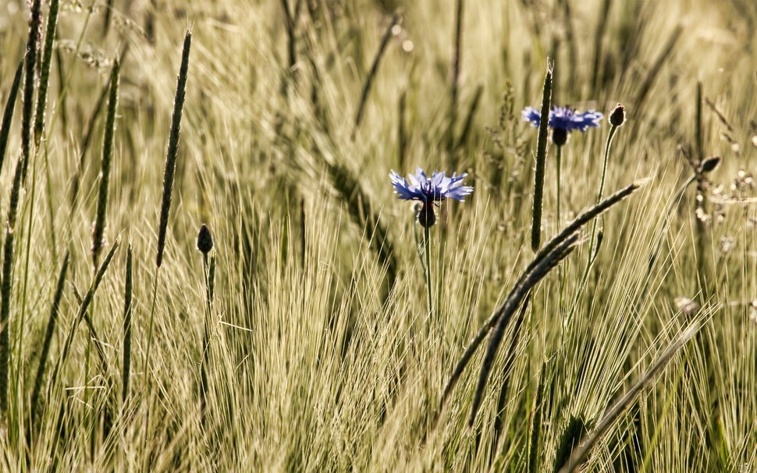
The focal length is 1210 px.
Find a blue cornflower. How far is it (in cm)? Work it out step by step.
Pixel: (563, 121)
Endpoints: (523, 119), (598, 122)
Size in pixels = √((598 − 523)² + (122 − 119)²) = 75 px
Actual size ≈ 3.9 cm
Depth = focal length × actual size / size in pixels = 1210 × 3.9 / 75 = 62.9 cm
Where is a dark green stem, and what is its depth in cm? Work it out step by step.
Pixel: (428, 268)
Endpoints: (426, 226), (431, 319)
Size in pixels = √((431 − 426)² + (319 − 226)²) = 93 px
Actual size ≈ 4.2 cm
Depth = focal length × actual size / size in pixels = 1210 × 4.2 / 93 = 54.6 cm
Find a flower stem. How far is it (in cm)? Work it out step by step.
Pixel: (594, 225)
Endpoints: (564, 325), (614, 125)
Size in pixels = √((614 − 564)² + (325 − 125)²) = 206 px
Actual size ≈ 9.1 cm
Depth = focal length × actual size / size in pixels = 1210 × 9.1 / 206 = 53.5 cm
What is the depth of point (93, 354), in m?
0.584
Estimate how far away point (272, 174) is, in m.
0.821
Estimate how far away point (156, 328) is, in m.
0.594
